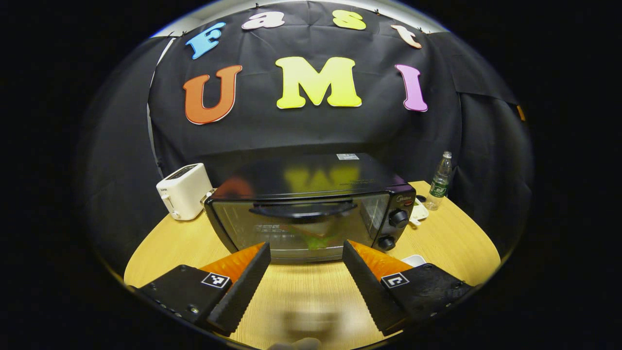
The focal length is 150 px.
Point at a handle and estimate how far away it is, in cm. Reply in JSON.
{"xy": [309, 210], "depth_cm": 19.0}
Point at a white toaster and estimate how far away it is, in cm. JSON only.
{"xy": [184, 187], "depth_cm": 35.6}
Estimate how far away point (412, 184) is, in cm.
55.2
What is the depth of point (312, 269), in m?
0.262
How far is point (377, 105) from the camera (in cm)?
49.5
